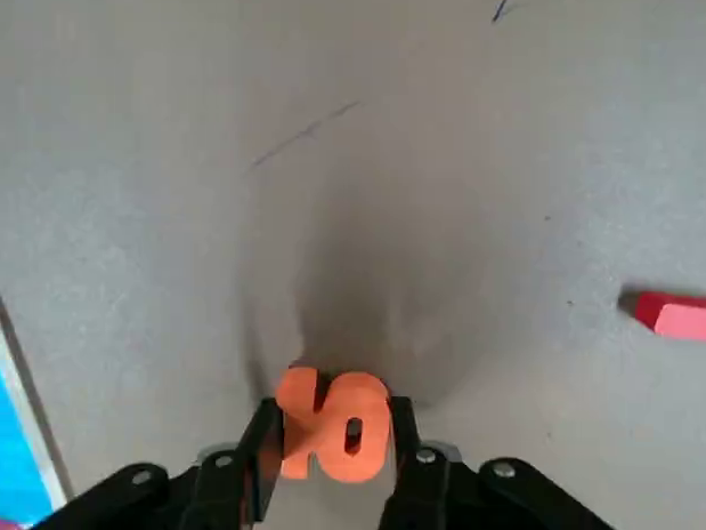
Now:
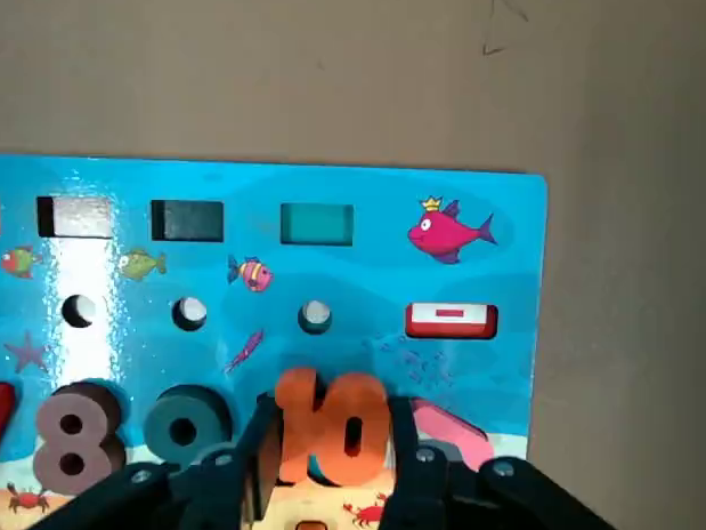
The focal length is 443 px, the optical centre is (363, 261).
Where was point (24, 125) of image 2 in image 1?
out of view
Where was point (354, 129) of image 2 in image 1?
out of view
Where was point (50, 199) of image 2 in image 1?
out of view
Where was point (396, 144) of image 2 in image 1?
out of view
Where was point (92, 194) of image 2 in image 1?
out of view
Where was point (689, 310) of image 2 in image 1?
[208, 387]
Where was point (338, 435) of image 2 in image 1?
moved
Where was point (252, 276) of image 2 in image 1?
out of view
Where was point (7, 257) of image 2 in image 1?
out of view
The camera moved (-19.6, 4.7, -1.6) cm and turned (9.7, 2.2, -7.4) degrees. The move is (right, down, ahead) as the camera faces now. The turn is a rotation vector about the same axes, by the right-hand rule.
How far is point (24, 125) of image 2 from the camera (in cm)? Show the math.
In image 1: out of view, so can't triangulate
Estimated depth ≈ 15.1 cm
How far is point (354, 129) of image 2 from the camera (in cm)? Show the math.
In image 1: out of view, so can't triangulate
Estimated depth ≈ 15.5 cm
